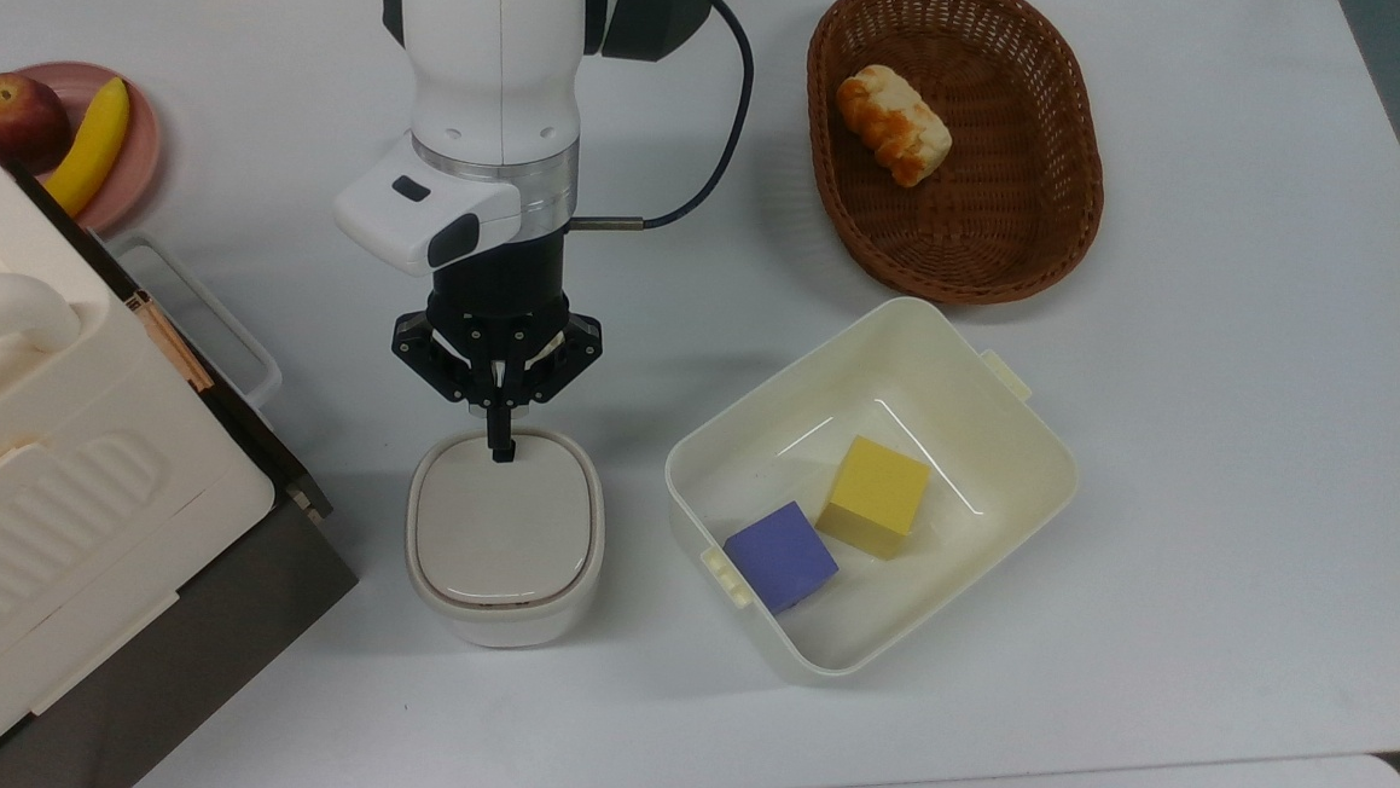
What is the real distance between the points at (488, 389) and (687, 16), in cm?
25.0
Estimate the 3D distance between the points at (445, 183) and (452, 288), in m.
0.078
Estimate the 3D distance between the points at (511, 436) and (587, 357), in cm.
8.8
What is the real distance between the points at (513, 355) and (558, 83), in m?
0.185
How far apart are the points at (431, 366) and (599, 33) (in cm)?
21.9
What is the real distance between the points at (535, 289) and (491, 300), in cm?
2.5
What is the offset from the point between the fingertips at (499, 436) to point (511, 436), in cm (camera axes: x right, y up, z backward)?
0.9, 0.1, 0.9
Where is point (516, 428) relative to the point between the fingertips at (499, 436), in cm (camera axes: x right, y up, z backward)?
1.3, 0.7, 1.4
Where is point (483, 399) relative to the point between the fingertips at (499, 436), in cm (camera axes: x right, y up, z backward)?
-0.5, 2.6, 4.0
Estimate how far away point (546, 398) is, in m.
0.672
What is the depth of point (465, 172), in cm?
53.0
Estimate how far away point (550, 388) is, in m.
0.666
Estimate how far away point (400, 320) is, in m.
0.650
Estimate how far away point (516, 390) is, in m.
0.666
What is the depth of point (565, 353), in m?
0.650
